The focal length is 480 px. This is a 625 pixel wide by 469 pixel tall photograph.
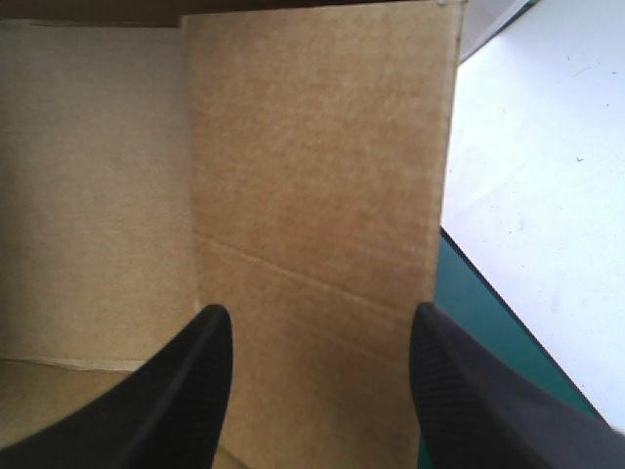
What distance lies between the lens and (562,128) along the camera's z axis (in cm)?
33.3

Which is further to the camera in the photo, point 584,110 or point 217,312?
point 584,110

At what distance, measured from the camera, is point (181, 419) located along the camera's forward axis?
3.25 inches

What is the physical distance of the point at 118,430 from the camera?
2.71 inches

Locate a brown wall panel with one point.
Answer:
(322, 176)

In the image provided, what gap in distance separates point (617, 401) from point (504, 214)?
0.14 metres

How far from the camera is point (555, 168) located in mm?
337

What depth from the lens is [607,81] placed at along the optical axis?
1.028 feet

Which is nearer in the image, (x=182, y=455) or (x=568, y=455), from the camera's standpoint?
(x=568, y=455)

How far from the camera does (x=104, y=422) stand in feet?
0.23

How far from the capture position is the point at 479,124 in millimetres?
372

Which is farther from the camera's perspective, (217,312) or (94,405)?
(217,312)

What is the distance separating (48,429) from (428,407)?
0.07 meters

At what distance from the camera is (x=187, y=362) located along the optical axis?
0.295ft

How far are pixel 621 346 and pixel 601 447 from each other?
0.30 m

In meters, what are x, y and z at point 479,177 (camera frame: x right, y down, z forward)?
(0.129, -0.027, 0.373)

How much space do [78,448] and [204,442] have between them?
0.04 metres

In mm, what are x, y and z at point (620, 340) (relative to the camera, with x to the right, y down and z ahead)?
(197, 82, 310)
